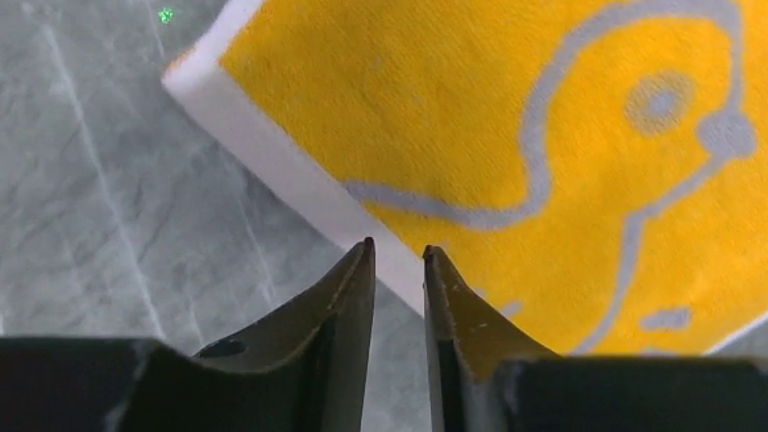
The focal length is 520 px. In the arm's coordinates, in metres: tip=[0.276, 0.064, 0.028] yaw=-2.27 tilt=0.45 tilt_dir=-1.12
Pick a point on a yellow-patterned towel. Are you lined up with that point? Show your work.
Yellow-patterned towel: at (567, 79)
Going straight down, the gripper lands at: (389, 218)
Offset right in the image ≈ 0.055 m
Offset up in the image ≈ 0.044 m
Image right, in the arm's axes = (cos(yaw), sin(yaw)) = (cos(-2.27), sin(-2.27)) = (-0.644, -0.765)
Image up, in the arm's axes = (-sin(yaw), cos(yaw)) = (0.765, -0.644)
Move = offset right · image right + offset up · image up = 0.055 · (-0.644, -0.765) + 0.044 · (0.765, -0.644) = (-0.002, -0.070) m
Goal = tip + move = (0.276, 0.064) + (-0.002, -0.070) = (0.274, -0.006) m
Distance to move = √((-0.002)² + (-0.070)²) = 0.070 m
Lined up (within 0.02 m)? 0.070 ≥ 0.02, so no
